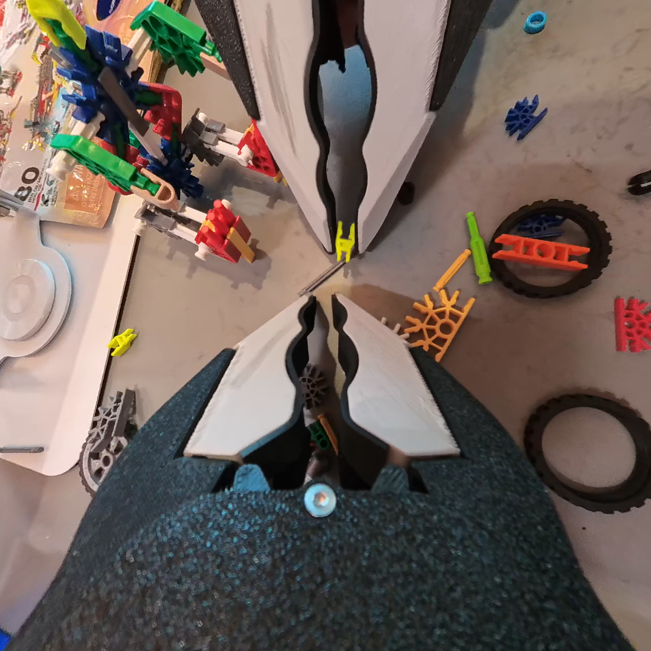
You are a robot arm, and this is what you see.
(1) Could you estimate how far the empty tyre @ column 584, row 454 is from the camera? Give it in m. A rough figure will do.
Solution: 0.12 m.
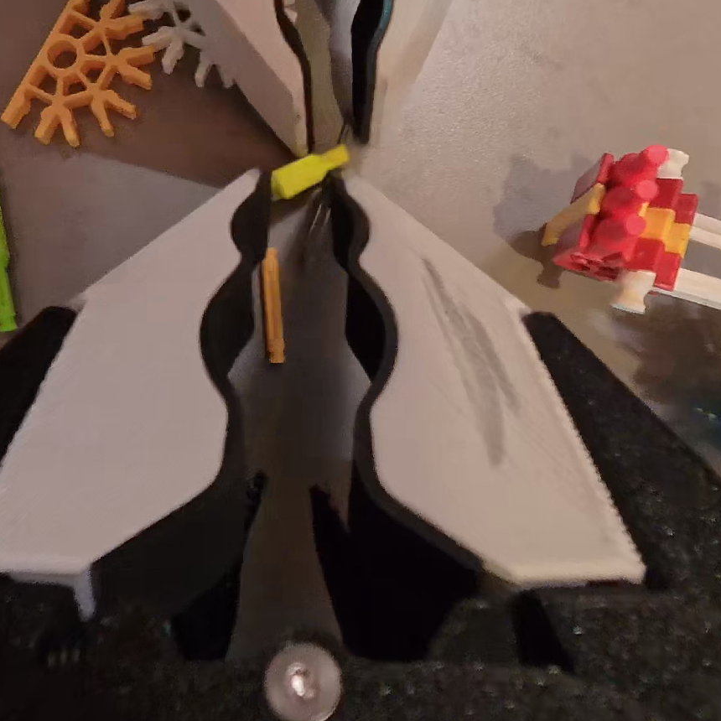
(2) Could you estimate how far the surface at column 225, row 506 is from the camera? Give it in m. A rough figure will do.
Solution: 0.07 m.
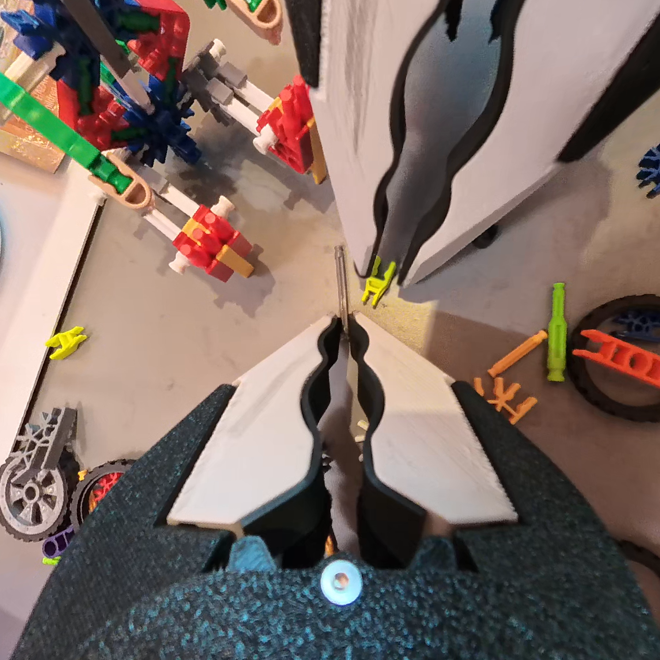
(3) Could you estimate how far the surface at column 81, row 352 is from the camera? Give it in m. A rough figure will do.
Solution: 0.19 m.
